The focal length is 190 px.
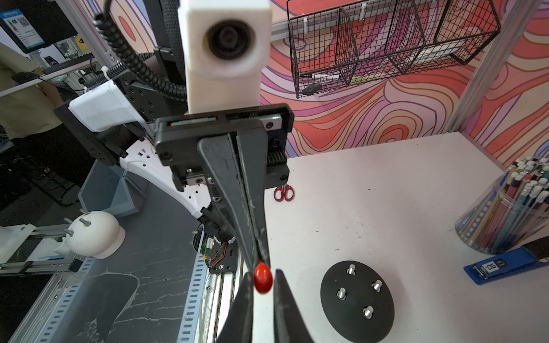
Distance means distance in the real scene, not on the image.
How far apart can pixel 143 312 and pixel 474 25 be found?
1.04 metres

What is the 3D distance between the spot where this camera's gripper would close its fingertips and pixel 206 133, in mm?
92

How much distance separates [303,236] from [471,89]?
2.147ft

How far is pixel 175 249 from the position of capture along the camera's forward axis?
0.55 metres

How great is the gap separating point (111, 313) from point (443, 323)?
71.9 centimetres

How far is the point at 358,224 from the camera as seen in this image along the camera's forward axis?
19.72 inches

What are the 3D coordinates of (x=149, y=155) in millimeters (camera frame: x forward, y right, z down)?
(397, -239, -31)

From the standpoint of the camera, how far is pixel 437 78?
0.57 m

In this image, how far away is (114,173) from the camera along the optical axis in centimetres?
77.1

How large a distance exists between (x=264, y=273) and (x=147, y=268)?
0.58m

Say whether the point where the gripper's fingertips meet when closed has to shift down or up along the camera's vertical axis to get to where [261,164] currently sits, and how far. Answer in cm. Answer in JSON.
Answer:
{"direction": "up", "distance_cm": 5.5}

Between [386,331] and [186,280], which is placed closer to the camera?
[386,331]

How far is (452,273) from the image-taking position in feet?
1.30

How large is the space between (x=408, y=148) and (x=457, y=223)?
261 mm

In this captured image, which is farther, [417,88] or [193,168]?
[417,88]

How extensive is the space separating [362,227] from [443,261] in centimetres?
16.3

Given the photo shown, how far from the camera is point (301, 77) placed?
47.5cm

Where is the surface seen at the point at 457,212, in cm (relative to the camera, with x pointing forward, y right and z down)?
(47.2, 47.3, 9.5)

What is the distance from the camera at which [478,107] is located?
59.3cm

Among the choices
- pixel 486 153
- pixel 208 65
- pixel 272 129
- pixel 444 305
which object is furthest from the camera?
pixel 486 153

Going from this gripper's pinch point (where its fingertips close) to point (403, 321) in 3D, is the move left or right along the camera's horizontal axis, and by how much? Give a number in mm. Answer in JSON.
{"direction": "right", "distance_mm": 262}

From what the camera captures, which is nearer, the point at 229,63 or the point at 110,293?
the point at 229,63

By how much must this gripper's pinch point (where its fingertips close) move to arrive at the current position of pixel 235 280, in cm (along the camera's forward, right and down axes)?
(37.7, -7.3, 20.0)

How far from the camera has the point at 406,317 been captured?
366mm

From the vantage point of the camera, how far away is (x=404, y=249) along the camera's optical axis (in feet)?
1.45

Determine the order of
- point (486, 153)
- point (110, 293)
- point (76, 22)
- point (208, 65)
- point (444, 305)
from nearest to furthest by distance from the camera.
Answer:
point (208, 65) < point (444, 305) < point (76, 22) < point (110, 293) < point (486, 153)

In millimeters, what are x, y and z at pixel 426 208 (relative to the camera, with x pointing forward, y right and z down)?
(493, 414, 90)
